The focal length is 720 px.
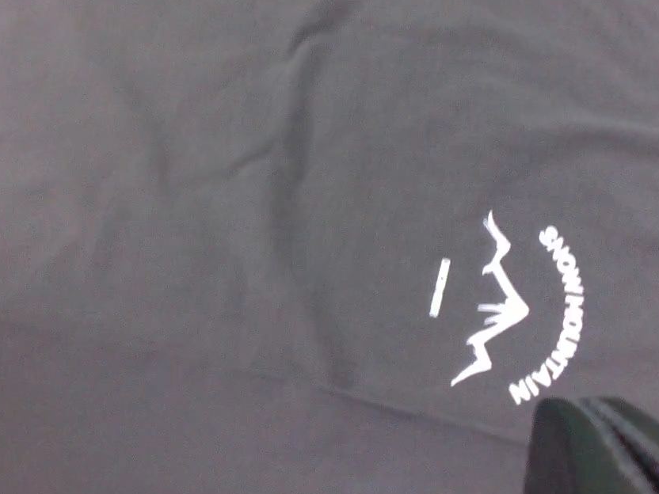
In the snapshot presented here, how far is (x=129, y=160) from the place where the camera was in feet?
1.25

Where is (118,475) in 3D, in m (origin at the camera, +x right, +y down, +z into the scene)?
(-0.101, 0.110, 0.342)

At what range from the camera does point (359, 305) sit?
36.7cm

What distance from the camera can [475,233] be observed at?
0.38 meters

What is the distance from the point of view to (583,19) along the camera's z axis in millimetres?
413

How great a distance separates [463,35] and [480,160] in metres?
0.07

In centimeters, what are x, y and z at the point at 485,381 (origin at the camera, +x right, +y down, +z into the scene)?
(7.8, 6.8, 36.0)

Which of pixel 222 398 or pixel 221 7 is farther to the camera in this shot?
pixel 221 7

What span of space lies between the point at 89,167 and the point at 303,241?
0.393ft

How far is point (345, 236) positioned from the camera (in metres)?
0.38

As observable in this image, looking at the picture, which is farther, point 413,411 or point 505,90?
point 505,90

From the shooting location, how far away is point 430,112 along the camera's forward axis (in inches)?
15.57

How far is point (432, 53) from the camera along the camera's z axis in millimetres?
404

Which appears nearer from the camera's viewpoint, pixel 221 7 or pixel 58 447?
pixel 58 447

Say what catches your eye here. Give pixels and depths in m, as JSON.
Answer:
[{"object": "shirt", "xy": [199, 205], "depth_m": 0.376}]

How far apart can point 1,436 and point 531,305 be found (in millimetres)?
271

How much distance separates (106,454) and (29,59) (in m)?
0.21

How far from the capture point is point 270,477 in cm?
34.4
